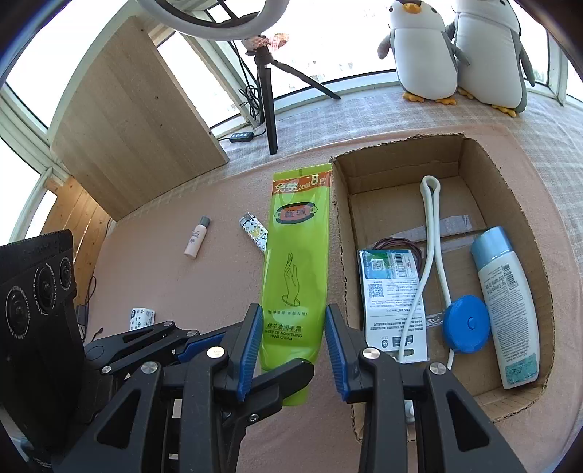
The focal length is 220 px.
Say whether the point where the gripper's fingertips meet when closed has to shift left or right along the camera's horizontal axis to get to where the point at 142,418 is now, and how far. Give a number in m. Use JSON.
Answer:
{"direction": "left", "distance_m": 0.044}

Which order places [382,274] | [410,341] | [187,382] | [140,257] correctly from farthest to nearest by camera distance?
1. [140,257]
2. [382,274]
3. [410,341]
4. [187,382]

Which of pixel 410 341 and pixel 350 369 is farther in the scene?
pixel 410 341

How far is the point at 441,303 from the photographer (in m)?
0.169

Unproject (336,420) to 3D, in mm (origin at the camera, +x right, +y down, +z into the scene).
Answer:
(41, 158, 165)

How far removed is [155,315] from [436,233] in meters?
0.415

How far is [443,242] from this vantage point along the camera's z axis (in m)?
0.190

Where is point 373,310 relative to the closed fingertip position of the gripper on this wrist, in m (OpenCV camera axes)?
(0.064, 0.011, 0.042)

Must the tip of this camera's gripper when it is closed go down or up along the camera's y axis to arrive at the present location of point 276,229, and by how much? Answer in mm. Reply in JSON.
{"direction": "up", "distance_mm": 50}

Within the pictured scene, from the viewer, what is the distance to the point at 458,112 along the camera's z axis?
252mm

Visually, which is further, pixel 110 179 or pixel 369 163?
pixel 110 179

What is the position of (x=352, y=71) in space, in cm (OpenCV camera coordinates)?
(13.0, -39.6, 36.0)

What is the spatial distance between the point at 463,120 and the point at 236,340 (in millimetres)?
427

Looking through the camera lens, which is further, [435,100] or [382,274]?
[435,100]

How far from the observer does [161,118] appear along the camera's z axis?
32.9 cm

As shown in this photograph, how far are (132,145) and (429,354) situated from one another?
62.9 cm

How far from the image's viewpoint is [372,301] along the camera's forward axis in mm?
175

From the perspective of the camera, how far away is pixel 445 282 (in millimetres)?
164

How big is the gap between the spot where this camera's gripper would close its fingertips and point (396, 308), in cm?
9.4

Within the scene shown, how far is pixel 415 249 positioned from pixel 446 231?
41 millimetres

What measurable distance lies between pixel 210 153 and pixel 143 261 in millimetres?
270

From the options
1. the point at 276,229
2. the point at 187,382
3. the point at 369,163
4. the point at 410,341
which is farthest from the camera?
the point at 369,163

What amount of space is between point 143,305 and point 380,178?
0.438 m

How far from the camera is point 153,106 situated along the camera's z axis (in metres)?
0.305

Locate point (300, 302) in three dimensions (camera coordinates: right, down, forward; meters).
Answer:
(0.004, 0.026, 0.113)

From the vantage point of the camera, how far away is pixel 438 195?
196 millimetres

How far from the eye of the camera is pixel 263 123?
0.427m
